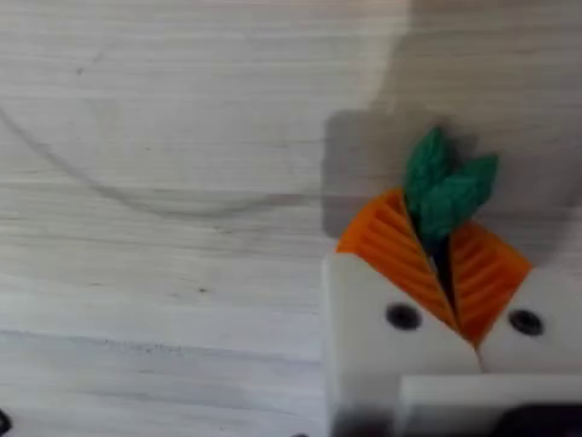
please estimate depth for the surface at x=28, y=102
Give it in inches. 7.9 in.
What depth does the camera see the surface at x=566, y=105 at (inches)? 6.4 in.
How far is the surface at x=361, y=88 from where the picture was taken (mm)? 172 mm.
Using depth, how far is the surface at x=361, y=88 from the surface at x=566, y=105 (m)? 0.077 m.
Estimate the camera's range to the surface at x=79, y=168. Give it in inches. 8.5 in.
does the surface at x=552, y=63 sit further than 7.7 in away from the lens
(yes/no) No.
